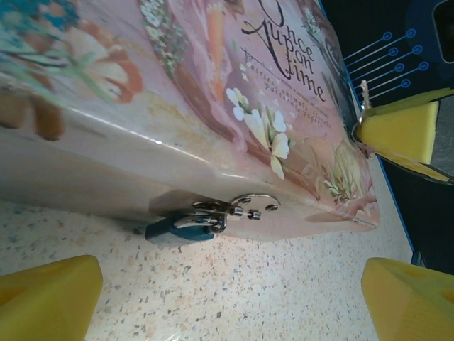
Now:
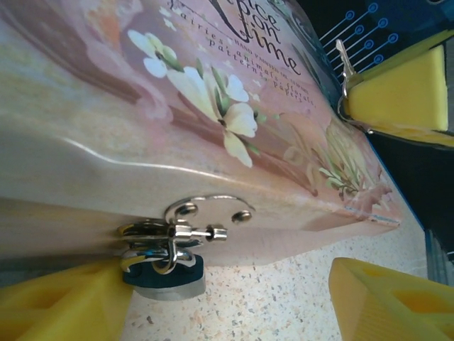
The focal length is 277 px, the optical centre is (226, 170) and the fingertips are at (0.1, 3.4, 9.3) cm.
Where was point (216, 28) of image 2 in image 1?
[270, 72]
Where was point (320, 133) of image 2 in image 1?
[331, 152]
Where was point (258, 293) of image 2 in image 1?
[256, 256]
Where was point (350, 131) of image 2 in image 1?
[354, 149]
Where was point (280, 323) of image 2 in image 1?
[268, 283]
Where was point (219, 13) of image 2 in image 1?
[273, 57]
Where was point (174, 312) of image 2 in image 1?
[196, 249]
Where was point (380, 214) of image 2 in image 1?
[362, 218]
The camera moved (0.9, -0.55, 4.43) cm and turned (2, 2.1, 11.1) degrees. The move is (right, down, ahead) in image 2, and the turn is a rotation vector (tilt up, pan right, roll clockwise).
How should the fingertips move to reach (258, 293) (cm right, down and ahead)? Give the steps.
Match in image 1: (256, 256)
Lens distortion: small
Without the rotation = (256, 256) rotated by (-2, -2.1, -11.1) degrees = (263, 260)
Shift in y = 260 - 293 = -33 px
Pixels from centre = 260 - 170 = 90 px
Depth = (focal length * move down - pixels from centre * move ahead) / shift = (277 * (-0.55) - 90 * 4.43) / (-33) = (-152.35 - 398.7) / (-33) = -551.05 / (-33) = 16.7 cm
Right of the camera = (x - centre x) * depth / focal length = (258 - 226) * 16.7 / 277 = 1.9 cm
Down from the camera = (y - centre y) * depth / focal length = (293 - 170) * 16.7 / 277 = 7.4 cm
From the fingertips = (right, down, depth) - fingertips = (1.9, 7.4, 16.7) - (0.1, 3.4, 9.3) = (1.8, 4.0, 7.4) cm
Between the fingers? no
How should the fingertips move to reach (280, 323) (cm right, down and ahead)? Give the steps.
Match in image 1: (268, 283)
Lens distortion: small
Without the rotation = (268, 283) rotated by (-2, -2.1, -11.1) degrees = (280, 284)
Shift in y = 284 - 323 = -39 px
Pixels from centre = 284 - 170 = 114 px
Depth = (focal length * move down - pixels from centre * move ahead) / shift = (277 * (-0.55) - 114 * 4.43) / (-39) = (-152.35 - 505.02) / (-39) = -657.37 / (-39) = 16.9 cm
Right of the camera = (x - centre x) * depth / focal length = (280 - 226) * 16.9 / 277 = 3.3 cm
Down from the camera = (y - centre y) * depth / focal length = (323 - 170) * 16.9 / 277 = 9.3 cm
From the fingertips = (right, down, depth) - fingertips = (3.3, 9.3, 16.9) - (0.1, 3.4, 9.3) = (3.2, 5.9, 7.6) cm
Between the fingers? no
